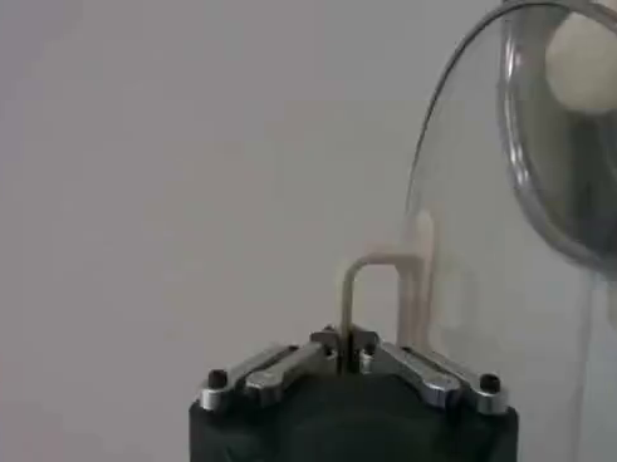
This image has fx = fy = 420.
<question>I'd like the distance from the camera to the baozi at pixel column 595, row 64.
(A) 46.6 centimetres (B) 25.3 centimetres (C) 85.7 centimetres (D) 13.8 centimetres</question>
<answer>B</answer>
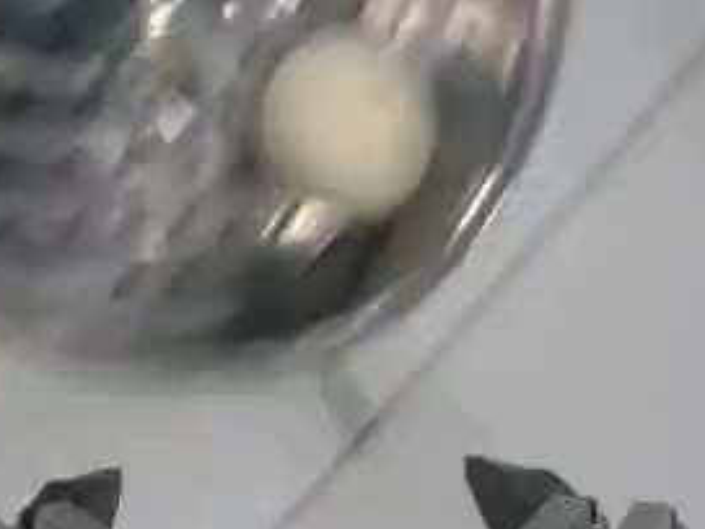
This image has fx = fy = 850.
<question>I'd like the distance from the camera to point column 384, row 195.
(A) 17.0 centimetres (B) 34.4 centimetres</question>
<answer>B</answer>
